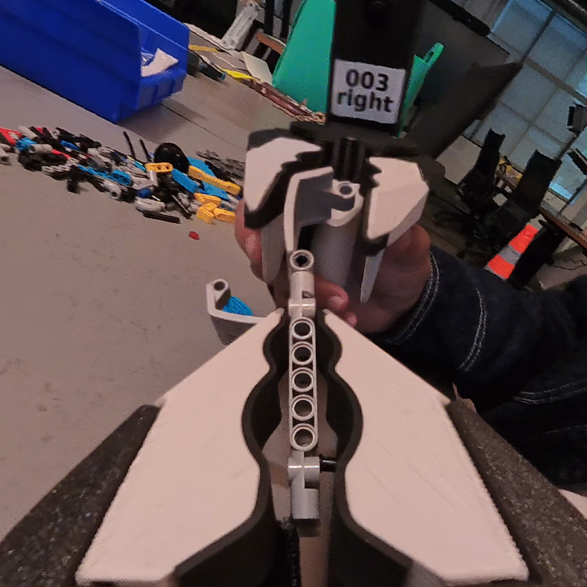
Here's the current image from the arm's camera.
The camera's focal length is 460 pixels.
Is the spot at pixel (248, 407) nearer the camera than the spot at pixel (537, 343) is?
Yes.

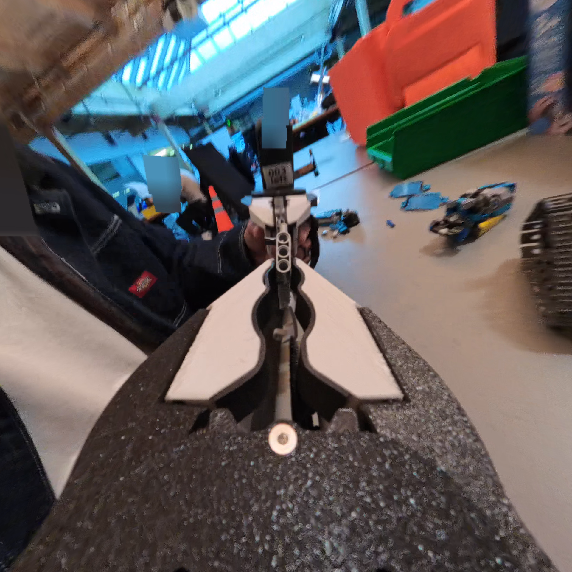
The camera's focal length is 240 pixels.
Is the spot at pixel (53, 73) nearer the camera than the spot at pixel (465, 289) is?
No.

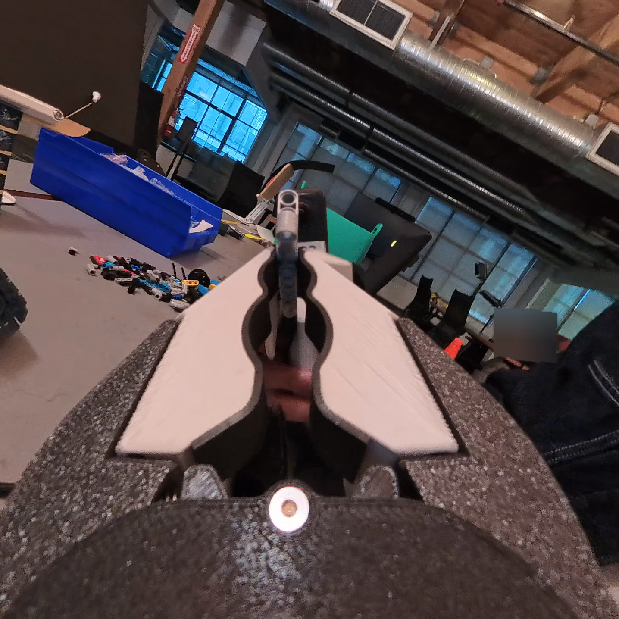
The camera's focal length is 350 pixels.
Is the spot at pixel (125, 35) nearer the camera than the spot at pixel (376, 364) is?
No.

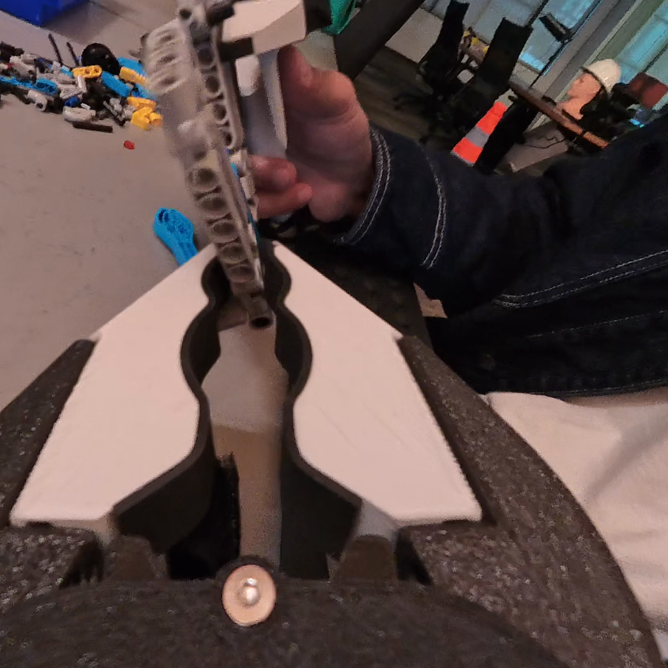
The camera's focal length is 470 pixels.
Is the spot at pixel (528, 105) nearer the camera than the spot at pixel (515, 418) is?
No.

